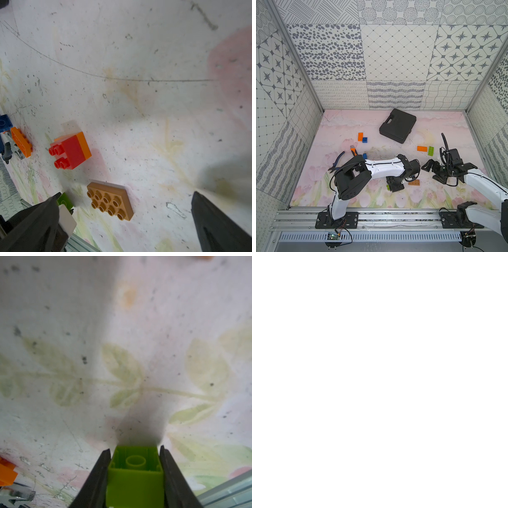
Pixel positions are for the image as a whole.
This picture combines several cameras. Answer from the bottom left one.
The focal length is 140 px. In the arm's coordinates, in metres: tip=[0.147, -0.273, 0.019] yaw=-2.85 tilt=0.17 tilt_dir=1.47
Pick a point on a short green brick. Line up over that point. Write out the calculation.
Short green brick: pixel (135, 474)
Going straight down, the gripper lands at: (134, 458)
Gap right in the picture ≈ 0.002 m
Gap up in the picture ≈ 0.012 m (as if seen from straight overhead; perspective puts the point's pixel below the landing spot)
Picture right, in the arm's axes = (cos(yaw), sin(yaw)) = (cos(-2.85), sin(-2.85)) = (-0.958, -0.287)
Picture up, in the arm's axes = (-sin(yaw), cos(yaw)) = (0.287, -0.958)
Move = gap right × picture right + gap up × picture up = 0.002 × (-0.958, -0.287) + 0.012 × (0.287, -0.958) = (0.002, -0.012) m
Goal = tip + move = (0.147, -0.273) + (0.002, -0.012) = (0.149, -0.285) m
Distance to move = √(0.002² + (-0.012)²) = 0.012 m
Lined up already (within 0.02 m)? 0.012 < 0.02, so yes
